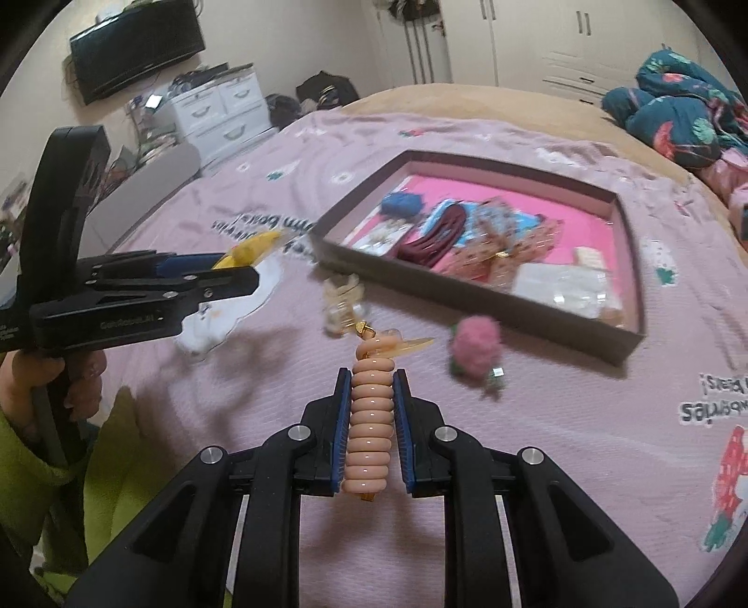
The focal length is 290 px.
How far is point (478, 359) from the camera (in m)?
0.170
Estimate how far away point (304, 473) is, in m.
0.065
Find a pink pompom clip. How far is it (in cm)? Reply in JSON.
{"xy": [476, 338], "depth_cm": 17.2}
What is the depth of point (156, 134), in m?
0.883
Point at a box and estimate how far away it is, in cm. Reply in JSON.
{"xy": [603, 340], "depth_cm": 15.3}
